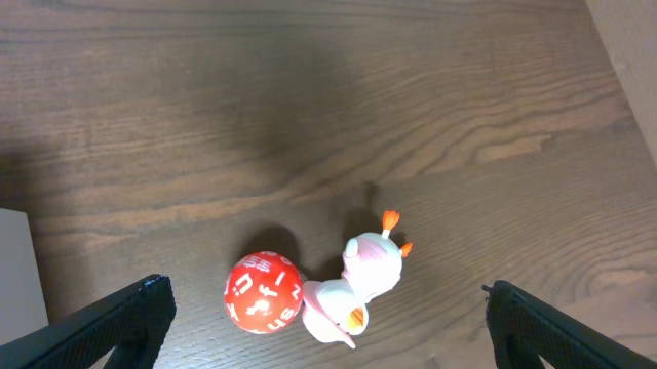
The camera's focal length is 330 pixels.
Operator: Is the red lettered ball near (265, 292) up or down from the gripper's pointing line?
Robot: In the end effector's frame, pointing straight at the red lettered ball near (265, 292) requires the gripper to move down.
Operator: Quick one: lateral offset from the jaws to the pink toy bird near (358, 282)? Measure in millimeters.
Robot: About 27 millimeters right, I think.
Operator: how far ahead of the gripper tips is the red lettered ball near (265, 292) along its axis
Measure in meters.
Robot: 0.119 meters or so.
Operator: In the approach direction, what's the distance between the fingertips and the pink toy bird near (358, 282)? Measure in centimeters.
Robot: The pink toy bird near (358, 282) is 15.0 centimeters ahead.
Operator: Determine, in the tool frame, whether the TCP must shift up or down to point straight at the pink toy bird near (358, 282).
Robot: In the gripper's own frame, pointing straight at the pink toy bird near (358, 282) requires the gripper to move down.
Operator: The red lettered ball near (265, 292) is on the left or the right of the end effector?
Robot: Confirmed: left.
